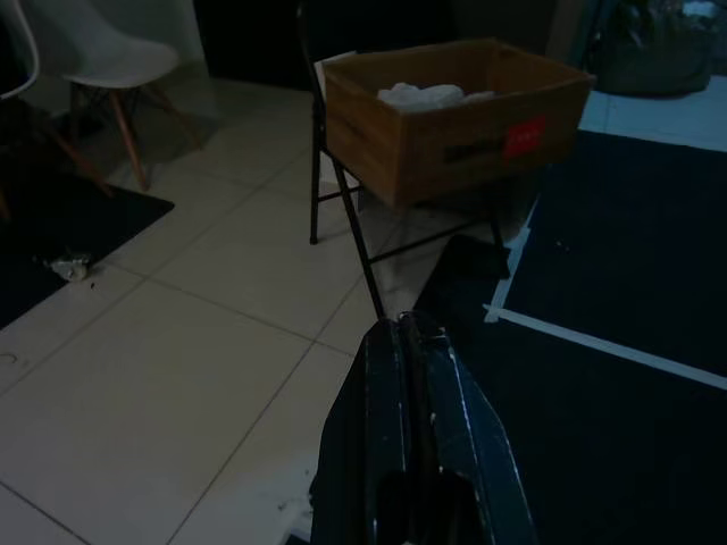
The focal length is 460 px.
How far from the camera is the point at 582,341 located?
1.065 meters

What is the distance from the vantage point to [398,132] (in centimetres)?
74.0

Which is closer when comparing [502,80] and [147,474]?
[147,474]

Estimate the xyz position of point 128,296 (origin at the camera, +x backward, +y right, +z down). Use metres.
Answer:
(-1.240, -0.623, 0.069)

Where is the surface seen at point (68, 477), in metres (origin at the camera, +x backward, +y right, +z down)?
(-0.880, -0.554, 0.388)

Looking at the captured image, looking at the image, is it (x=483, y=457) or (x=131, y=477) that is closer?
(x=483, y=457)

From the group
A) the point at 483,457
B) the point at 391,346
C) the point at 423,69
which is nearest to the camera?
the point at 483,457

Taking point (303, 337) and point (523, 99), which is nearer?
point (523, 99)

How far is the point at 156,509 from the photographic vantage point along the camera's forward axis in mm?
831

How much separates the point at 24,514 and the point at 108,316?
478 mm

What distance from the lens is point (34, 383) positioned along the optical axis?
1038mm

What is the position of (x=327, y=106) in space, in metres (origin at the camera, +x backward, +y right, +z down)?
(-0.913, -0.071, -0.322)

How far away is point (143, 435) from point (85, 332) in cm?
37.2

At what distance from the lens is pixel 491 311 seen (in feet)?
3.747

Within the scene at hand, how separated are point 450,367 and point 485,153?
0.824 m

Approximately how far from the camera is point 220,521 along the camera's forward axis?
811mm

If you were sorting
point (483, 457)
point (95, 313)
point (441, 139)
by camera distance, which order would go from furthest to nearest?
point (95, 313) → point (441, 139) → point (483, 457)

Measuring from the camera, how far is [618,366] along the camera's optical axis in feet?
3.303

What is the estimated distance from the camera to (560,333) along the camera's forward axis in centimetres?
108.4

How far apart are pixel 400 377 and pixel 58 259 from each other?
1.420 metres

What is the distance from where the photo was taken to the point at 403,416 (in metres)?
0.072

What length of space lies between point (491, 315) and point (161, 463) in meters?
0.778

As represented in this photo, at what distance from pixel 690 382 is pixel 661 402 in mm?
97
